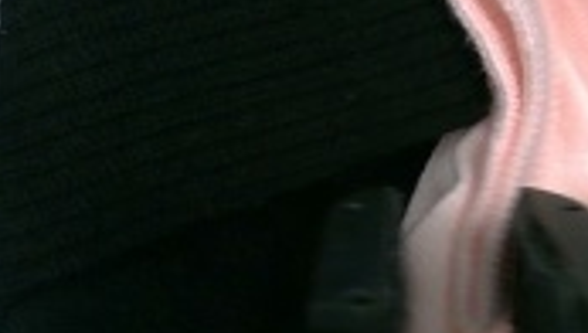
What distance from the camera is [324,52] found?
0.100 meters

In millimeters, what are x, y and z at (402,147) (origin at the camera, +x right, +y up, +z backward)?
(15, 2, -99)

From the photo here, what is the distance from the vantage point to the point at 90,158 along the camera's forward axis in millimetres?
100

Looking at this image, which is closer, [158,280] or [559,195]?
[559,195]

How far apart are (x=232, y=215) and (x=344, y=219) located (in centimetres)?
1.7

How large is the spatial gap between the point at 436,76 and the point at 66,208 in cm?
5.2

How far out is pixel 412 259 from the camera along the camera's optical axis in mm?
89

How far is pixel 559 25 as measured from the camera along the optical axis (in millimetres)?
91

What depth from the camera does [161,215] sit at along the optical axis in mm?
101

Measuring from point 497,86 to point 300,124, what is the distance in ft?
0.088

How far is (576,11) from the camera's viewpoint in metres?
0.092

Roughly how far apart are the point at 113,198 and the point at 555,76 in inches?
2.33

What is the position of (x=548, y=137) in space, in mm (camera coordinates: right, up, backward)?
(32, 4, -89)

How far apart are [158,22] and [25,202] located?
1.15 inches

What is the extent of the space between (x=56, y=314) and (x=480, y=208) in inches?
2.40

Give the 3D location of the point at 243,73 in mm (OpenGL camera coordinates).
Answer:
(-6, 12, -100)

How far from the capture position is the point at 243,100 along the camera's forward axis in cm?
10.0

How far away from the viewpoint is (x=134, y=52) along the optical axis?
0.324 feet

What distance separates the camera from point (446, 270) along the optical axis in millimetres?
87
